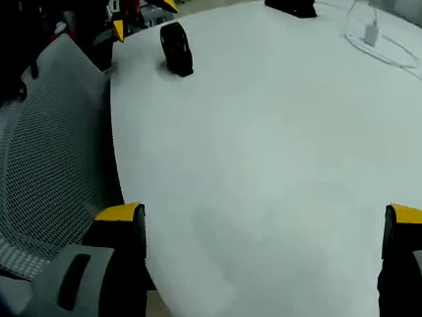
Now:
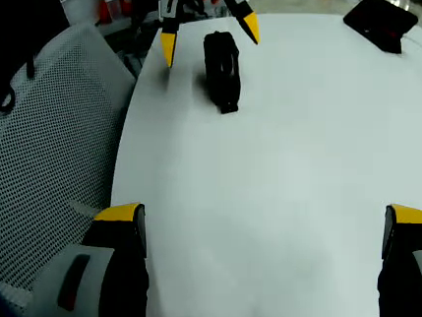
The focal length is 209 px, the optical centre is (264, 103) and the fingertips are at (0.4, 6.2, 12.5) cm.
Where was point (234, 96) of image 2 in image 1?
[189, 64]
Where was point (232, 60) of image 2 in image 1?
[183, 38]
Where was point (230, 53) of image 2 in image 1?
[181, 33]
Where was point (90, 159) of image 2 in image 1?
[85, 147]
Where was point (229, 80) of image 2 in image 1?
[183, 54]
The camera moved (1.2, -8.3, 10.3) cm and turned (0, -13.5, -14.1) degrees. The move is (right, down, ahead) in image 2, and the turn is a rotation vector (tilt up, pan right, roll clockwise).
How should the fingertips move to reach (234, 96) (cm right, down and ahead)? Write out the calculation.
In image 1: (189, 64)
Lens distortion: too large to triangulate
Estimated depth ≈ 28.1 cm
Right of the camera = (x - centre x) * depth / focal length = (234 - 264) * 28.1 / 209 = -4.0 cm
Down from the camera = (y - centre y) * depth / focal length = (96 - 103) * 28.1 / 209 = -0.9 cm
Offset = (right, down, depth) - fingertips = (-4.0, -0.9, 28.1) - (0.4, 6.2, 12.5) = (-4.4, -7.1, 15.6) cm
Between the fingers? no
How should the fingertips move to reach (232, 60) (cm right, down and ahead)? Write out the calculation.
In image 1: (183, 38)
Lens distortion: too large to triangulate
Estimated depth ≈ 28.4 cm
Right of the camera ≈ -4.5 cm
Down from the camera ≈ -6.0 cm
Offset = (right, down, depth) - fingertips = (-4.5, -6.0, 28.4) - (0.4, 6.2, 12.5) = (-4.9, -12.2, 15.9) cm
Between the fingers? no
